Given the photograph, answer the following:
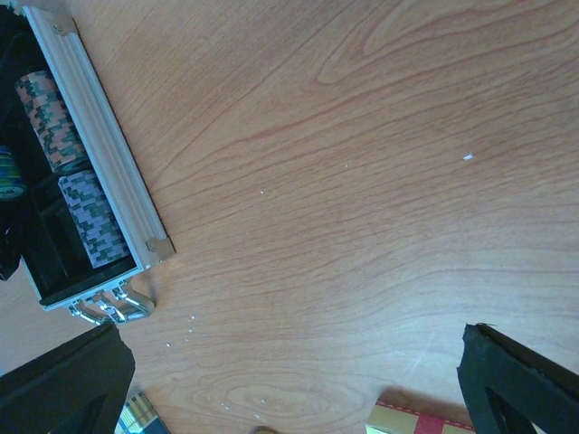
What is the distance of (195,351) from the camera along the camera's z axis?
299mm

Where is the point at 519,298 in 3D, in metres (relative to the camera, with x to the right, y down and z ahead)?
(0.102, 0.037, 0.157)

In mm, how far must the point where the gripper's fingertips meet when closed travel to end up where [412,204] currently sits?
103

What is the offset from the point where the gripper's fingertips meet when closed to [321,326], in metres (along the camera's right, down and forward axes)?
(0.019, 0.035, 0.125)

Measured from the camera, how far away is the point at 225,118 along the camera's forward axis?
21.8 centimetres

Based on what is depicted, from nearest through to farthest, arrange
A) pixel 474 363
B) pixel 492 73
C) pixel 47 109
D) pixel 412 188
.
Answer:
pixel 474 363
pixel 492 73
pixel 412 188
pixel 47 109

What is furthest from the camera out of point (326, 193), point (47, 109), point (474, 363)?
point (47, 109)

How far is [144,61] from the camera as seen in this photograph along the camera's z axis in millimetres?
243

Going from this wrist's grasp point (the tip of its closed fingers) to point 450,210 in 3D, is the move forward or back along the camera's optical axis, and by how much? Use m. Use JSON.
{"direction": "forward", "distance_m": 0.067}

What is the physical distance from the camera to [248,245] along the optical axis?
0.772ft

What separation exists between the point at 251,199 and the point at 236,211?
0.62 inches

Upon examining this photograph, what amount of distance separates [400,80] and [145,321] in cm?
29.9

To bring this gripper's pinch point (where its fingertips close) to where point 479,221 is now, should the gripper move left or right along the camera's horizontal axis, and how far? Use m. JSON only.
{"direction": "right", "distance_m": 0.083}

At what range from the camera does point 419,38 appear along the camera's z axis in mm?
151

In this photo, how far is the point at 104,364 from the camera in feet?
0.28

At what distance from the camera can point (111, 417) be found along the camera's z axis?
8.6cm

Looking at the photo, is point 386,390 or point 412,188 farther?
point 386,390

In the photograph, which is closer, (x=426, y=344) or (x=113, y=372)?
(x=113, y=372)

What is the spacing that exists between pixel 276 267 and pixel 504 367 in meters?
0.16

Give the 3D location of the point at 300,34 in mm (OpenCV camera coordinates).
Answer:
(5, -92, 179)

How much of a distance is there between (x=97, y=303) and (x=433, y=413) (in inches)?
11.36

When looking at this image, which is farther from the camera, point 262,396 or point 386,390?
point 262,396

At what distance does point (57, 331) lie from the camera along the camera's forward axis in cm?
45.4

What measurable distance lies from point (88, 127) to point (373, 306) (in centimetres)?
22.9

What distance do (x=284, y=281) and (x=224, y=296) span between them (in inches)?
2.31

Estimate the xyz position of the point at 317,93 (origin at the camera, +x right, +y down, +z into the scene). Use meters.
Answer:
(0.014, -0.063, 0.182)

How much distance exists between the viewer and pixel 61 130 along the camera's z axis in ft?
0.83
